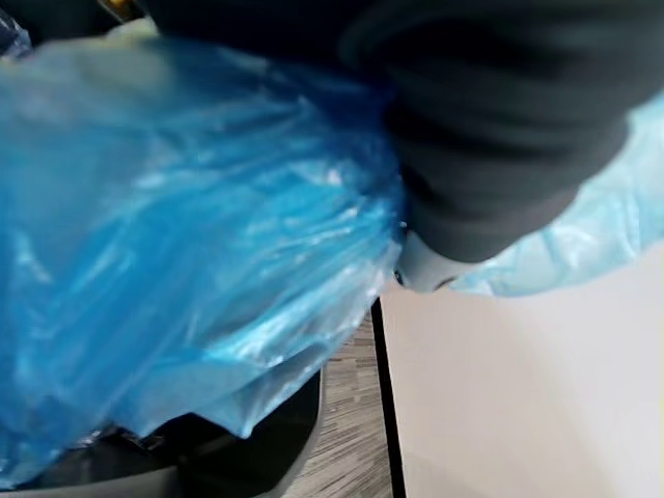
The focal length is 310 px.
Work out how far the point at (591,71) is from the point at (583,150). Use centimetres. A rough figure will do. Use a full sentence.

The direct distance between the point at (591,71) and the point at (583,150) works out to 2 cm.

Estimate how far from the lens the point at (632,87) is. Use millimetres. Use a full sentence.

The distance from the camera to the point at (632,87) is 61 mm.

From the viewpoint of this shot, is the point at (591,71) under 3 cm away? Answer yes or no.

no

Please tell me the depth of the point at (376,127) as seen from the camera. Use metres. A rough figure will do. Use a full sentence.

The estimated depth of the point at (376,127) from the camera is 0.10 m.

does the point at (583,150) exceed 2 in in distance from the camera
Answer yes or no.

yes

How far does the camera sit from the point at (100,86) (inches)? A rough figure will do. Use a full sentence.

The distance between the lens and the point at (100,86) is 3 in.

